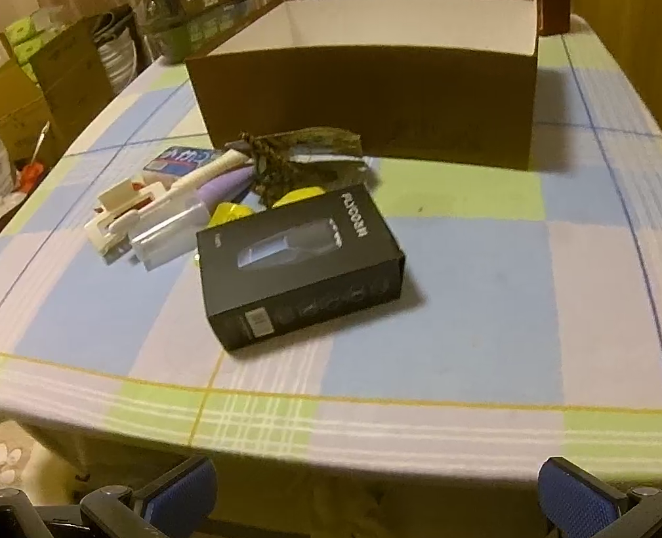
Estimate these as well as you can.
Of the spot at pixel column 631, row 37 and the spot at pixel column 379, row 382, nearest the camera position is the spot at pixel column 379, row 382.
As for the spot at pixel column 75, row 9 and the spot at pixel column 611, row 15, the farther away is the spot at pixel column 75, row 9.
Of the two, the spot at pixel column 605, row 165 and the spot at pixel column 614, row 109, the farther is the spot at pixel column 614, row 109.
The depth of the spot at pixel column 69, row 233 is 47.9 centimeters.
